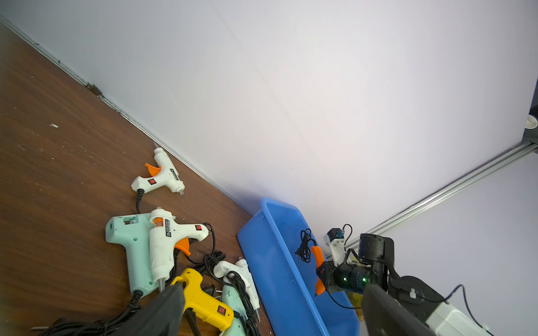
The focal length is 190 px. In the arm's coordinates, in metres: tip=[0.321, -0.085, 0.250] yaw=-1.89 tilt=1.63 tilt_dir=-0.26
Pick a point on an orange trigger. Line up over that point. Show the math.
Orange trigger: pixel (154, 170)
Spot straight below the gripper: below the image
Error right in the image: about -0.117 m
Error up in the image: about 0.306 m
Image right, in the arm's axes = (cos(yaw), sin(yaw)) = (cos(-1.89), sin(-1.89)) = (-0.314, -0.949)
Image up, in the arm's axes = (-sin(yaw), cos(yaw)) = (0.949, -0.314)
Move = error right * image right + error up * image up = -0.117 * (-0.314, -0.949) + 0.306 * (0.949, -0.314) = (0.327, 0.015) m
Target = tip + move = (0.321, -0.085) + (0.327, 0.015) = (0.648, -0.070) m
Length of the move = sqrt(0.327^2 + 0.015^2) = 0.327 m
Lined up before the move (within 0.02 m)? 0.327 >= 0.02, so no
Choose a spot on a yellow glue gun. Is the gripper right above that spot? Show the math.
Yellow glue gun: pixel (210, 309)
Spot straight below the gripper: below the image
Error right in the image: about 0.097 m
Error up in the image: about 0.133 m
Image right, in the arm's axes = (cos(yaw), sin(yaw)) = (cos(-1.89), sin(-1.89)) = (-0.314, -0.949)
Image up, in the arm's axes = (-sin(yaw), cos(yaw)) = (0.949, -0.314)
Move = error right * image right + error up * image up = 0.097 * (-0.314, -0.949) + 0.133 * (0.949, -0.314) = (0.096, -0.134) m
Target = tip + move = (0.321, -0.085) + (0.096, -0.134) = (0.417, -0.219) m
Length of the move = sqrt(0.096^2 + (-0.134)^2) = 0.165 m
Lined up (within 0.02 m)? 0.165 >= 0.02, so no
